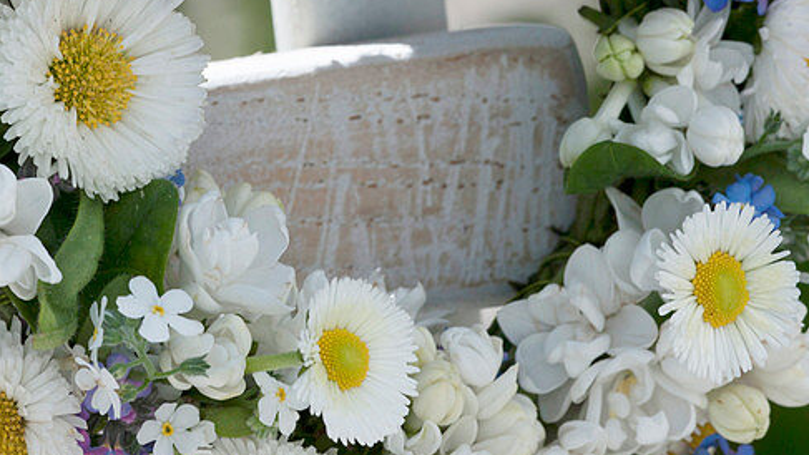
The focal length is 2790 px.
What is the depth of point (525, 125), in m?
0.41
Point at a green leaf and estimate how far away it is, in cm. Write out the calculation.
Pixel: (73, 273)
Edge pixels: (49, 344), (95, 200)
Size in the image = √((95 − 49)² + (344 − 200)²) = 151 px
Actual size ≈ 2.0 cm
Depth = focal length × actual size ÷ size in the image = 2790 × 2.0 ÷ 151 = 37.0 cm
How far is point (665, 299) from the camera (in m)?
0.38
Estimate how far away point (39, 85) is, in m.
0.36
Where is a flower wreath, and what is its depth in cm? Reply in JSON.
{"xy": [95, 90], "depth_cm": 36.0}
